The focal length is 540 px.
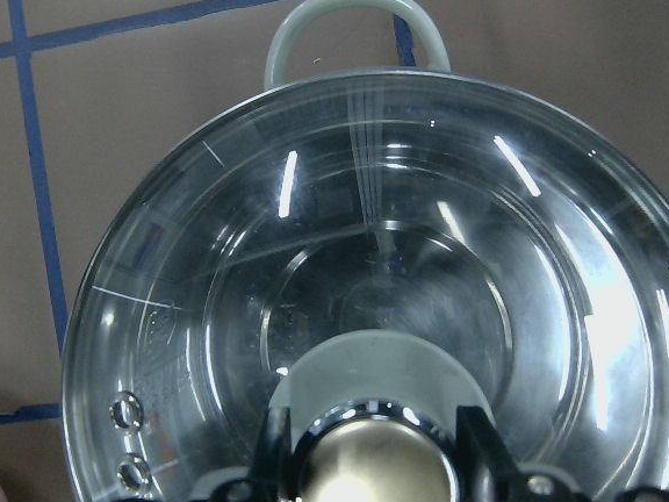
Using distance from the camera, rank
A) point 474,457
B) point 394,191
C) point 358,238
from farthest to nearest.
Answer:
point 358,238 > point 394,191 > point 474,457

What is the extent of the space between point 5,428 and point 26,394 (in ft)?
0.090

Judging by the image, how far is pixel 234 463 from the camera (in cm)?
25.8

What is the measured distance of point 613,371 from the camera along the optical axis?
0.751ft

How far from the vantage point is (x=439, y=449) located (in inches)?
5.40

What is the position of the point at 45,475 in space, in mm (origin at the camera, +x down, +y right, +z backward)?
(147, -189, -354)

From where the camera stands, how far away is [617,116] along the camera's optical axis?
12.08 inches

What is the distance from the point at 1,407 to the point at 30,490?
0.058 meters

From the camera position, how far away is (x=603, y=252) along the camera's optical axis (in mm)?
213

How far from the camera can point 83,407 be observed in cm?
20.9

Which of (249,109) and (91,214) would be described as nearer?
(249,109)

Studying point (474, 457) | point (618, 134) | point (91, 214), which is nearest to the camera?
point (474, 457)

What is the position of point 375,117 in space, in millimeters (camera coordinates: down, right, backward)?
(-54, 17, -216)

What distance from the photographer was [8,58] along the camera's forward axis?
34.5 cm

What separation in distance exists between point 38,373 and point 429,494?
308 millimetres

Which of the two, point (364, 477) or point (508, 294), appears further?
point (508, 294)

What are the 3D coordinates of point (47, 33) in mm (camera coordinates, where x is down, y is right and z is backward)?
(-140, -185, -341)

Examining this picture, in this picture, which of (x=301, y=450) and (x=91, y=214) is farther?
(x=91, y=214)

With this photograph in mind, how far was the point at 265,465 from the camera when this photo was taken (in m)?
0.124

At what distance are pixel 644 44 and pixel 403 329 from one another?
0.701ft

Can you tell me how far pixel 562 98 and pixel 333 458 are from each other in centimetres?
25.8

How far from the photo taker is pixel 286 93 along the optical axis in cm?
20.3

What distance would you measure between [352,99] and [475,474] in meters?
0.140
